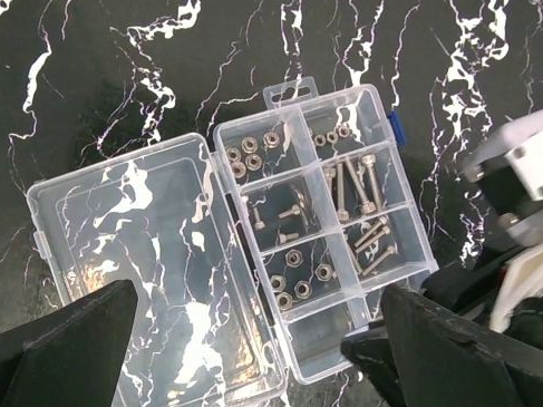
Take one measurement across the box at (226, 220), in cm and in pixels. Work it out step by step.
Actual span ≈ 20.5 cm
Edge pixels: (193, 134), (286, 375)
Span in pixels = √((286 - 193)² + (375 - 134)²) = 258 px
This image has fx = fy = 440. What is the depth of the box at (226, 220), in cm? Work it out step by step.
Depth = focal length · actual span / span in pixels = 440 · 20.5 / 258 = 35.0 cm
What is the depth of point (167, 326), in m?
0.333
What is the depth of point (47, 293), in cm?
31.8
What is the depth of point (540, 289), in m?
0.185
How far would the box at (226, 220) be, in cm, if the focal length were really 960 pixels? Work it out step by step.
Depth = focal length · actual span / span in pixels = 960 · 20.5 / 258 = 76.3 cm
